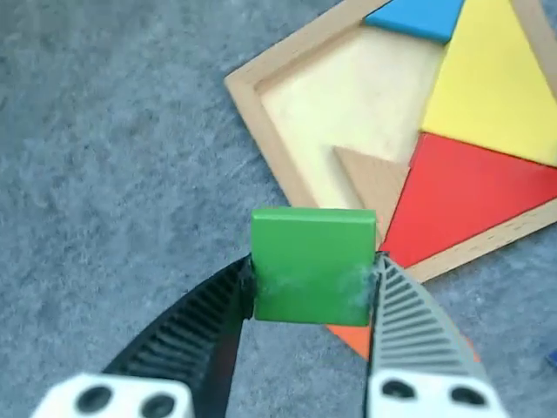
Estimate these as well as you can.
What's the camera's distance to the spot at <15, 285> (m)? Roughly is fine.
About 0.21 metres.
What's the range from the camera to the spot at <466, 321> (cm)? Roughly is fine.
About 18 centimetres.
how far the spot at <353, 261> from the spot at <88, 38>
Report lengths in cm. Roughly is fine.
About 16 centimetres.
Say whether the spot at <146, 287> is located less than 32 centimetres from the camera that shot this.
Yes.
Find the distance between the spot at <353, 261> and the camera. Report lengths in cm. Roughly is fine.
About 12 centimetres.
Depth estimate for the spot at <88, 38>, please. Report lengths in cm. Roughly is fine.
About 19 centimetres.
